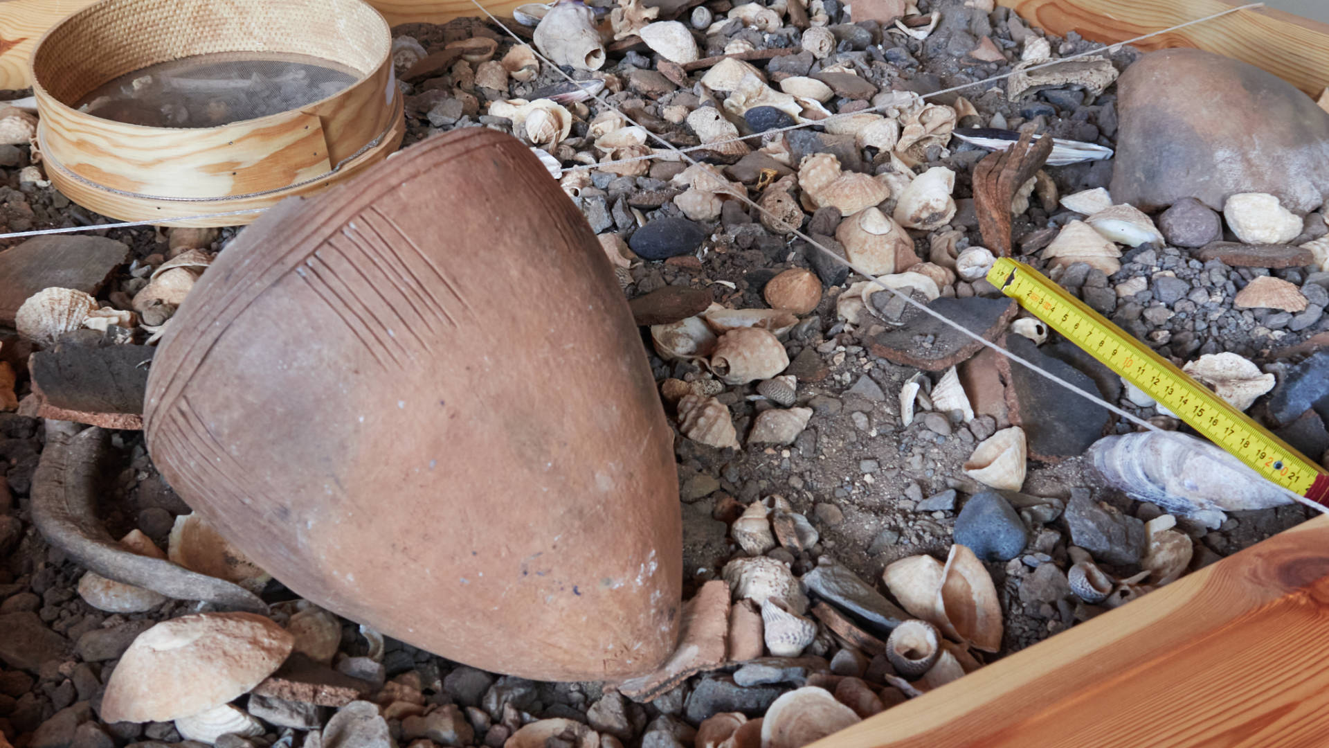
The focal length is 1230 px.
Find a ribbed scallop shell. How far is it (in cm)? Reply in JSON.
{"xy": [52, 314], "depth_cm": 60.9}
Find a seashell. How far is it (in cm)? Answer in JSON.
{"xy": [1181, 474], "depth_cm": 53.4}
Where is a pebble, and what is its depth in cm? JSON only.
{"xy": [1103, 530], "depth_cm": 52.0}
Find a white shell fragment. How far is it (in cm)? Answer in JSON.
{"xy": [1231, 378], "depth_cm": 59.6}
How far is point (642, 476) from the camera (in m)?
0.427
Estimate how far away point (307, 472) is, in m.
0.389
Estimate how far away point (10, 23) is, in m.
0.798
